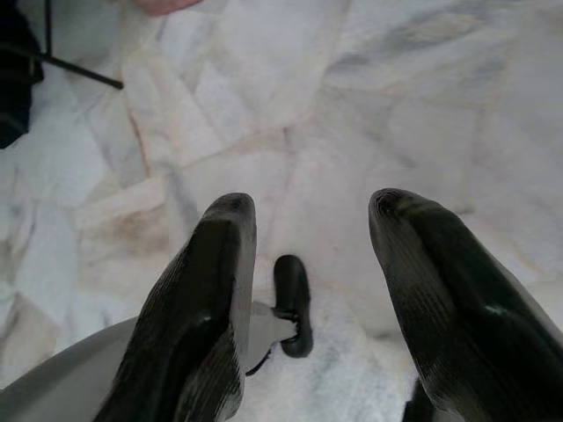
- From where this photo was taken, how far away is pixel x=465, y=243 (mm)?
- 64 mm
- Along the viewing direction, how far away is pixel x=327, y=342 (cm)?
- 67.2 cm
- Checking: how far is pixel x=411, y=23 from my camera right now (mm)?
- 709 mm
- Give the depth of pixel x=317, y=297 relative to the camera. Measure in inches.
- 27.3 in
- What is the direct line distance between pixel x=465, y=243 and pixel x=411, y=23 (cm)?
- 78.2 cm
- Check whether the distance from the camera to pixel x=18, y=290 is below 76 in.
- yes
